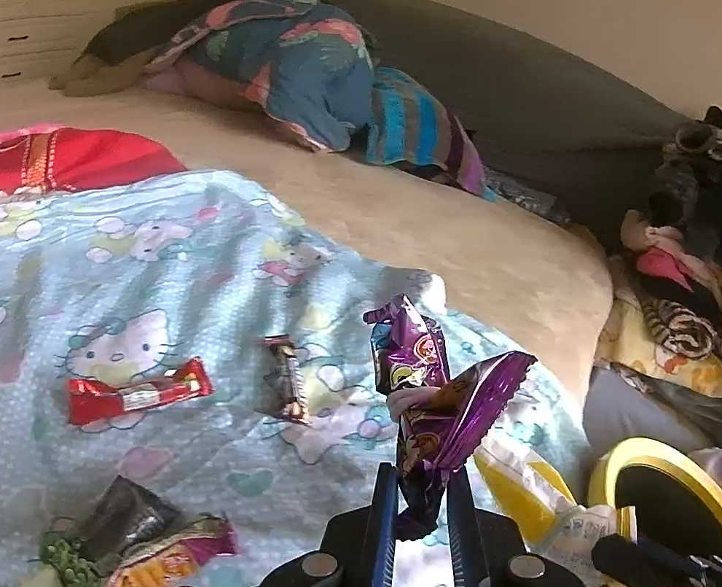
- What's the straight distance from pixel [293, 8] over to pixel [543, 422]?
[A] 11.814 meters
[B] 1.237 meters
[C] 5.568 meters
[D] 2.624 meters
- B
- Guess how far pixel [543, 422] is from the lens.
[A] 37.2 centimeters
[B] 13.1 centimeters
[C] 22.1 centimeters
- A
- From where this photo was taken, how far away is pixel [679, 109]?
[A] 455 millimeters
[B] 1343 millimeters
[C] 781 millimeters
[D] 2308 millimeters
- B
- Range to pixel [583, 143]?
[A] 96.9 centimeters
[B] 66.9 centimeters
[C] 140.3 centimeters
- C
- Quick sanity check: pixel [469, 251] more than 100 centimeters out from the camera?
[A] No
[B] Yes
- A
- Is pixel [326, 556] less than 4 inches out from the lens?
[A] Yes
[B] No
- A
